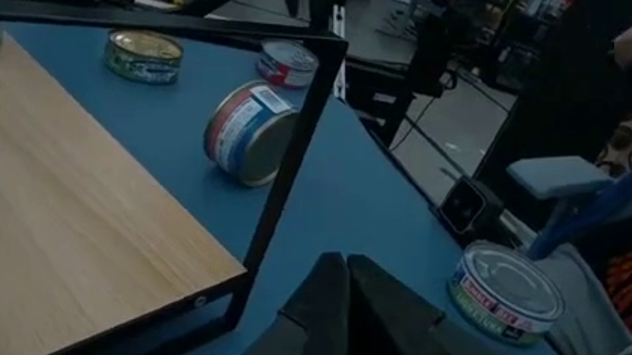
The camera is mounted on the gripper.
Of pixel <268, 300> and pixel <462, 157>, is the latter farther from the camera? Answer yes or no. yes
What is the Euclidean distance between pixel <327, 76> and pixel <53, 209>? about 16.7 centimetres
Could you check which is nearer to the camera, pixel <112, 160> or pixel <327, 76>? pixel <327, 76>
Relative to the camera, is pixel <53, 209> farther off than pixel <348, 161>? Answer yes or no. no
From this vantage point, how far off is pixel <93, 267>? about 23.5 centimetres
